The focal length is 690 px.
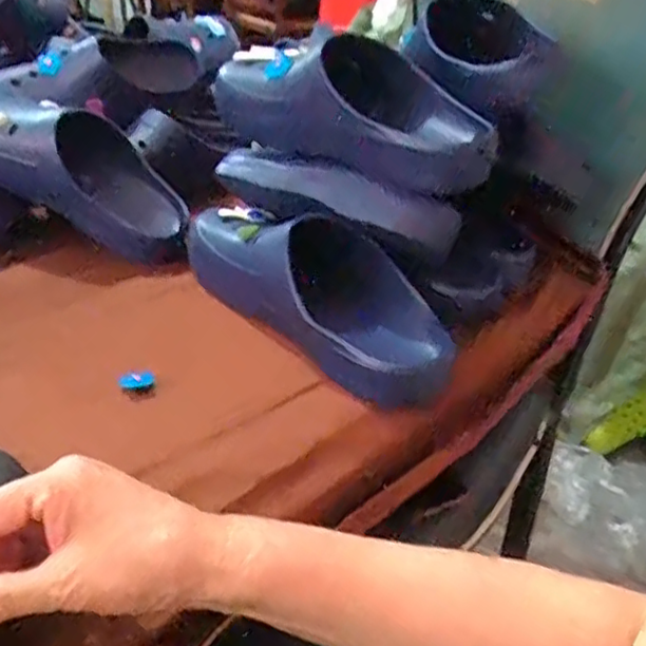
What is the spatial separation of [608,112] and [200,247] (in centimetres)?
60.2

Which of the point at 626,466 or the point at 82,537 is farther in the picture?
the point at 626,466

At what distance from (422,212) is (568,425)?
969 millimetres

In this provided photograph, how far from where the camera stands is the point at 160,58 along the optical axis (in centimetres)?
92.0

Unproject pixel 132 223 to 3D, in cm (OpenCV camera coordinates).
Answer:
(-18.9, -9.9, 68.4)

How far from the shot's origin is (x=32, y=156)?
2.128 feet

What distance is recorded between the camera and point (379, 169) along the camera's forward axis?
564mm

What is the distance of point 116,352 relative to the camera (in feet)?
2.350

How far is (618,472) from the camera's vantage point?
134.7 centimetres

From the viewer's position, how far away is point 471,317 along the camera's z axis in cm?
62.8

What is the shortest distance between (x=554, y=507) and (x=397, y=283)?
2.776 ft

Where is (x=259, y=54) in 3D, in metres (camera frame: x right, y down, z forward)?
(-0.060, -0.254, 0.653)

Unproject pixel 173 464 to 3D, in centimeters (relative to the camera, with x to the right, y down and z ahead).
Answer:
(-9.5, 9.1, 44.0)

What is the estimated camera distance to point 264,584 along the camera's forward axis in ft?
0.997

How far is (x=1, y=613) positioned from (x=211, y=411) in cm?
47.6

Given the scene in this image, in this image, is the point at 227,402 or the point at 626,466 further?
the point at 626,466

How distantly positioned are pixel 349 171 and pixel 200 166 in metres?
0.304

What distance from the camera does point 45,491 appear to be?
0.298 metres

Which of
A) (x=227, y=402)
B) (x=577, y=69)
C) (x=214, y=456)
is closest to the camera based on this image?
(x=214, y=456)

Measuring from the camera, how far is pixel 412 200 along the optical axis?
563 mm

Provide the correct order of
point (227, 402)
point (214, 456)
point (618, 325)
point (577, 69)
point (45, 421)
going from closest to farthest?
point (214, 456)
point (45, 421)
point (227, 402)
point (577, 69)
point (618, 325)

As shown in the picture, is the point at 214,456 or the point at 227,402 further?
the point at 227,402

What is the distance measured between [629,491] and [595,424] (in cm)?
14.4
